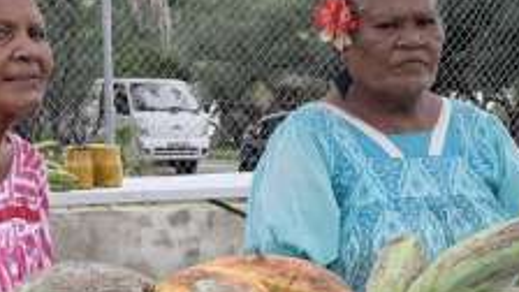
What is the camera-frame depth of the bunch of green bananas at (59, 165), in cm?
564.5
